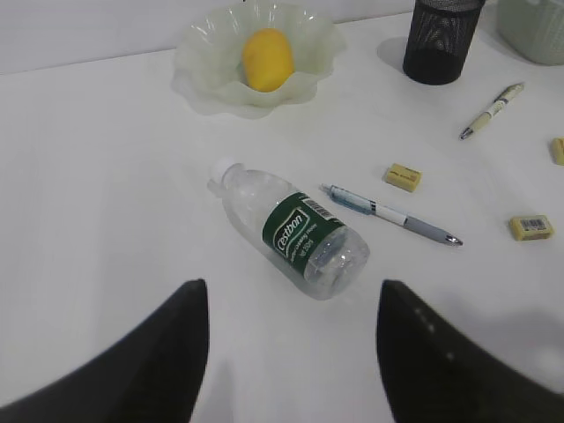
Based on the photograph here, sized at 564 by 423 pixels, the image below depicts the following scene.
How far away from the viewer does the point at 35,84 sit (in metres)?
0.601

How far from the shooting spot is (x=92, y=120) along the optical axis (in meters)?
0.548

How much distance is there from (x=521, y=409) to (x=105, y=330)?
363 mm

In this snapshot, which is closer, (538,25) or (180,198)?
(180,198)

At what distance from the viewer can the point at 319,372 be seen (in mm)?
338

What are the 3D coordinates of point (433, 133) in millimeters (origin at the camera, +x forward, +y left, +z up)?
(513, -178, 73)

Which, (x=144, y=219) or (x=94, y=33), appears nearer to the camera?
(x=144, y=219)

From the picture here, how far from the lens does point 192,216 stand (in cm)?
44.3

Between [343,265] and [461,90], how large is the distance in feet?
1.119

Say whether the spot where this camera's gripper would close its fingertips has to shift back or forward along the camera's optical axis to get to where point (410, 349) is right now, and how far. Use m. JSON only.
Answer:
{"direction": "back", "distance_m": 0.028}

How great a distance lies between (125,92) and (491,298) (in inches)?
19.51

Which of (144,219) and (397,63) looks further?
(397,63)

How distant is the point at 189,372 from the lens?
10.1 centimetres

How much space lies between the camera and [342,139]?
51.2cm

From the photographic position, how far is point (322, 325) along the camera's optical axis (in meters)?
0.363

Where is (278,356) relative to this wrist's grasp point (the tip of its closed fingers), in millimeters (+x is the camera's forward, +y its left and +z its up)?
(227, 6, -97)

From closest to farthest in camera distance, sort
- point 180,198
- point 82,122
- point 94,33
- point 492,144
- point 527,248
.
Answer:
point 527,248 < point 180,198 < point 492,144 < point 82,122 < point 94,33

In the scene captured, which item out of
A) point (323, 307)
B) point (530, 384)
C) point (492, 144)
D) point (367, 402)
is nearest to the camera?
point (530, 384)

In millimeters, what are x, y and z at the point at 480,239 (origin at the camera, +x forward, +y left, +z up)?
(414, -188, -41)

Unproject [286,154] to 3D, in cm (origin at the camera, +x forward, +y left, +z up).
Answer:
(49.8, -0.5, 4.7)

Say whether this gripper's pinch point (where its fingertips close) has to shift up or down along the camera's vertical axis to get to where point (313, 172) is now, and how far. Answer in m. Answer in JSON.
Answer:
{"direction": "up", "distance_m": 0.058}

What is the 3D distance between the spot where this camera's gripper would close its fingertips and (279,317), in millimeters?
258

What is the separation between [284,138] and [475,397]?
0.461 m

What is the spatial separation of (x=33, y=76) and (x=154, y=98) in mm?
189

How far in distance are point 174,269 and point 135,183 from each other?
0.124 m

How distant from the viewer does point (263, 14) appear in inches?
24.09

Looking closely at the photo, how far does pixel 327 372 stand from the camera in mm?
338
